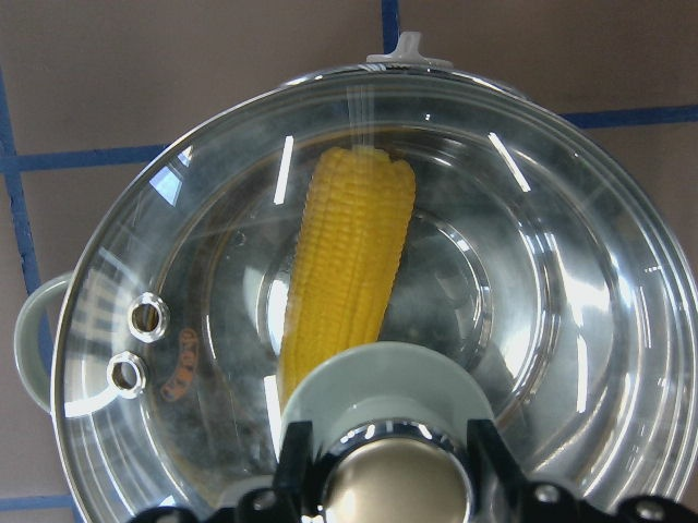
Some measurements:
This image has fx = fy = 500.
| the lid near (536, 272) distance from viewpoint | 0.261 m. |
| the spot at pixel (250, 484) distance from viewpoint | 0.248 m. |
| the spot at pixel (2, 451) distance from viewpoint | 0.351 m. |
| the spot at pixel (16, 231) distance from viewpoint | 0.320 m. |
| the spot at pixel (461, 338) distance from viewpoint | 0.295 m. |
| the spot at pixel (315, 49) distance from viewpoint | 0.301 m. |
